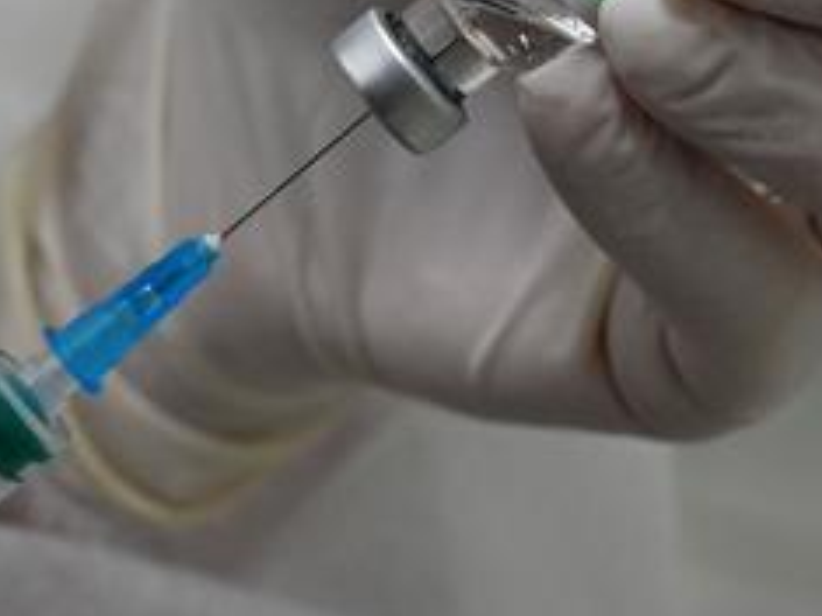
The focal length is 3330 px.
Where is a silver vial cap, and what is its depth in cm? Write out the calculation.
Position in the image: (397, 82)
Endpoints: (351, 22), (442, 141)
Size in pixels = √((442 − 351)² + (141 − 22)²) = 150 px
True size ≈ 1.3 cm
Depth = focal length × true size / size in pixels = 3330 × 1.3 / 150 = 28.9 cm
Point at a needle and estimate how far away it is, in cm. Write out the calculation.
Position in the image: (292, 176)
Endpoints: (218, 236), (369, 113)
Size in pixels = √((369 − 218)² + (236 − 113)²) = 195 px
True size ≈ 1.7 cm
Depth = focal length × true size / size in pixels = 3330 × 1.7 / 195 = 29.0 cm
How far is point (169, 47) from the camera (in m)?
0.355
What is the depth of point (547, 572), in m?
0.363
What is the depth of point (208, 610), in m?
0.349
